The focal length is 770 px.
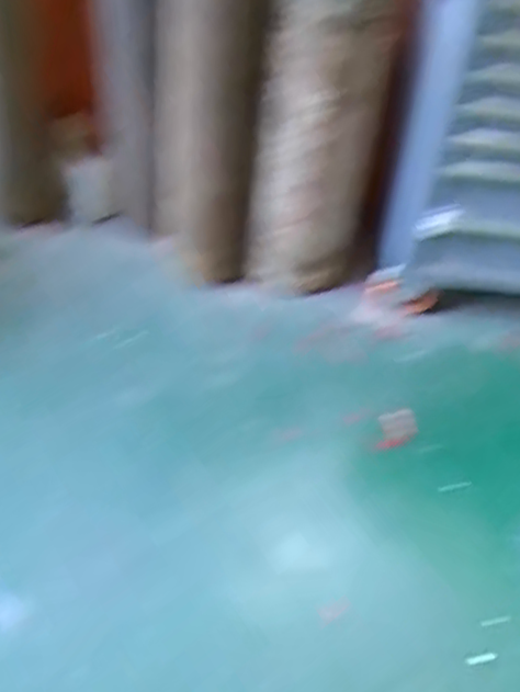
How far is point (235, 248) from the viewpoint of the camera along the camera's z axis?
2018 millimetres

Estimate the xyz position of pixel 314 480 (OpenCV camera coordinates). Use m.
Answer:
(0.121, 0.296, 1.756)

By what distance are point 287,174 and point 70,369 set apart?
2.346ft

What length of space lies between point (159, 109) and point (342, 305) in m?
0.709

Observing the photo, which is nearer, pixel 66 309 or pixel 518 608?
pixel 518 608

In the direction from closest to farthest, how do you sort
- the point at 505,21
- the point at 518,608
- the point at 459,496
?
the point at 505,21, the point at 518,608, the point at 459,496

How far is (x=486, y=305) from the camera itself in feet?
6.594

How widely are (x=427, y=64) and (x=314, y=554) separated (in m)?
1.065

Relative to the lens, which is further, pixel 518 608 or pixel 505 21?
pixel 518 608

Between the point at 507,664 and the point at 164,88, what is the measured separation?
1.505m

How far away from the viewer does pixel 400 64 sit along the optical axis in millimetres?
1695

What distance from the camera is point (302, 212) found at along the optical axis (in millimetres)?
1903

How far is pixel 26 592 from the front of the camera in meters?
1.543

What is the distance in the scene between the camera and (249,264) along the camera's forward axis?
80.02 inches

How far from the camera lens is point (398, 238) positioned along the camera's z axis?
195.7 cm

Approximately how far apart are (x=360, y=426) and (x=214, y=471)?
35.4 cm

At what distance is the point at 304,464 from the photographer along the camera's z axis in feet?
5.852

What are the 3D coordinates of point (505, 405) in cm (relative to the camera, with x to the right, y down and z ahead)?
(58.6, 13.8, 186.8)

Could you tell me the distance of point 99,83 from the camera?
6.856 feet

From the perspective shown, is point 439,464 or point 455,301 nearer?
point 439,464

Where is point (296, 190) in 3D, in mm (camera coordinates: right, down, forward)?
(90, -383, 1865)

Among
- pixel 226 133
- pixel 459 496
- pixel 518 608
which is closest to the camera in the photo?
pixel 518 608

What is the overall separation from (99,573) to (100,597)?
2.16 inches
